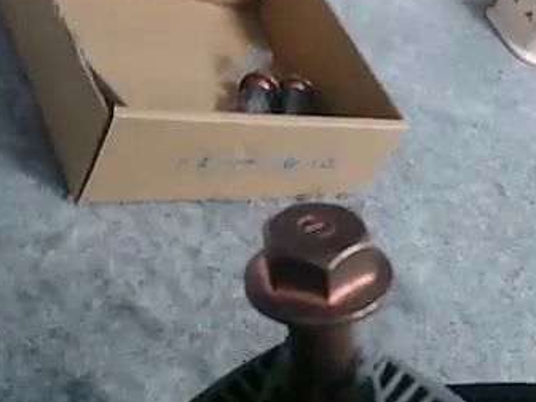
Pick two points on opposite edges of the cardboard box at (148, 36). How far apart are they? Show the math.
Actual span ~ 15.9 cm
Edge pixels: (15, 41), (345, 31)
Span in pixels = sqrt((345 - 15)**2 + (41 - 31)**2) = 330 px
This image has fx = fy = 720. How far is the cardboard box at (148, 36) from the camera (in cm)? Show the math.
Distance = focal length * actual span / span in pixels = 720 * 15.9 / 330 = 34.7 cm
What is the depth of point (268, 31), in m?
0.413
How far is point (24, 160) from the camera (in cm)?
27.7
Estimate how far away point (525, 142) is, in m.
0.495
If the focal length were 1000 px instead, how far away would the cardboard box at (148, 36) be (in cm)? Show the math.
Distance = focal length * actual span / span in pixels = 1000 * 15.9 / 330 = 48.2 cm
